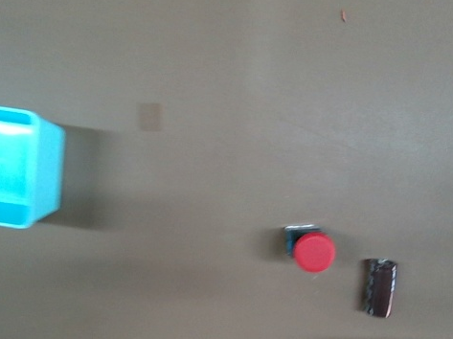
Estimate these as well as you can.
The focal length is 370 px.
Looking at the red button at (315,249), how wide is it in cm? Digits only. 3.9
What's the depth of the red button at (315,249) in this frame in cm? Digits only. 34.6
